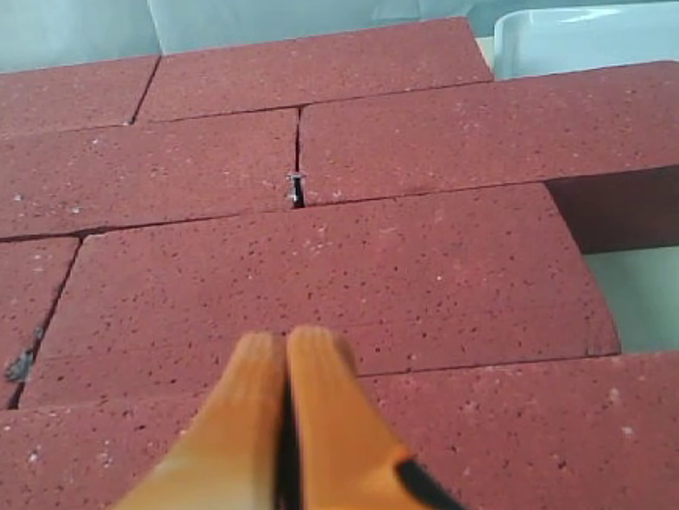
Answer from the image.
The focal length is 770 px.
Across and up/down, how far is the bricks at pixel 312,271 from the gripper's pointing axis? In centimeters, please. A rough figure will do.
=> 1 cm to the right and 9 cm down.
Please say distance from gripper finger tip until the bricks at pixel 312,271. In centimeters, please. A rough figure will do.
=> 24 cm.
